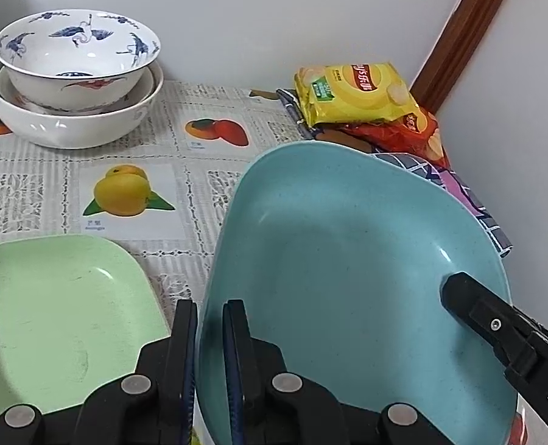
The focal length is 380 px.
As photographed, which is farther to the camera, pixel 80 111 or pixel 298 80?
pixel 298 80

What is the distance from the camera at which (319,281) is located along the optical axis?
16.0 centimetres

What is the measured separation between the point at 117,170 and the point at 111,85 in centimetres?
8.5

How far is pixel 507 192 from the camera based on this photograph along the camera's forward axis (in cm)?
62.5

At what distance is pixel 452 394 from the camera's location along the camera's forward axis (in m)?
0.146

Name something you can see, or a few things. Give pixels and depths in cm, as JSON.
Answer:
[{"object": "fruit-print tablecloth", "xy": [19, 195], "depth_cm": 28.4}, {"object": "large blue plate", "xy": [348, 280], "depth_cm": 16.7}, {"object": "green square plate", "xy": [56, 317], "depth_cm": 23.0}]

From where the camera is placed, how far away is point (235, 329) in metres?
0.098

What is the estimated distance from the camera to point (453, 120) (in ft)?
2.366

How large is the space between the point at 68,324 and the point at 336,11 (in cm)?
57.6

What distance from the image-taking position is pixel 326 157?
167 mm

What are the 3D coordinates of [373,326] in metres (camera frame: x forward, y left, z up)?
(0.162, -0.046, -0.047)

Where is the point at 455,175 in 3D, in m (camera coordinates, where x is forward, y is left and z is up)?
(0.585, -0.314, 0.077)

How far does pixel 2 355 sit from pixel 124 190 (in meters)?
0.191

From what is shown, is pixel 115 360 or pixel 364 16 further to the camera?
pixel 364 16

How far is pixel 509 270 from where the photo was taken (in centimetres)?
62.4

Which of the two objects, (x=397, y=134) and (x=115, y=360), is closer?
(x=115, y=360)

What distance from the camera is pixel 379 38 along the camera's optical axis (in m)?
0.613

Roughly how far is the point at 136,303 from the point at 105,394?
203mm
